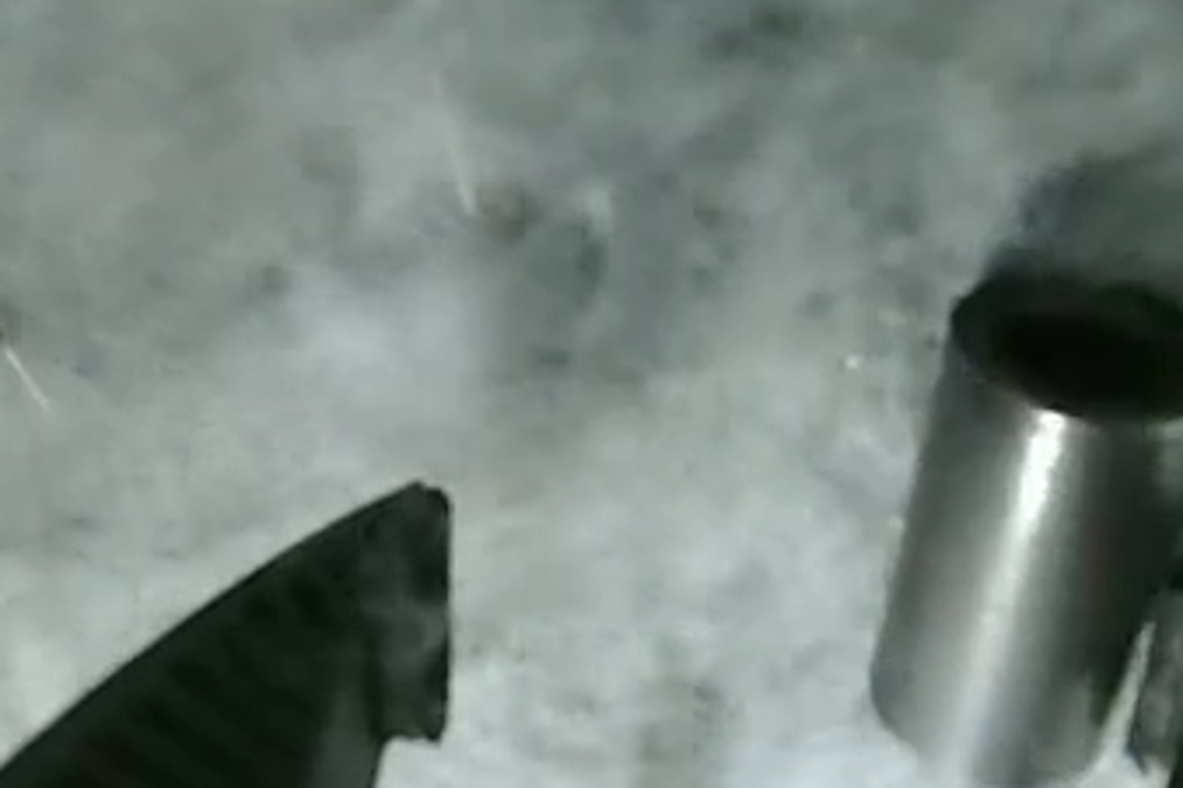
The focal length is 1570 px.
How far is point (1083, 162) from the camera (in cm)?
10.5
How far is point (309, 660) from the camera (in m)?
0.104
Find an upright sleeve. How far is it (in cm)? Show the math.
Location: (1034, 537)
Edge pixels: (991, 785), (1115, 286)
Size in pixels = √((1115 - 991)² + (785 - 286)²) = 514 px
Real size ≈ 3.7 cm
Distance from the camera = focal length · real size / size in pixels = 1570 · 3.7 / 514 = 11.3 cm
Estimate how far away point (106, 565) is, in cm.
13.8
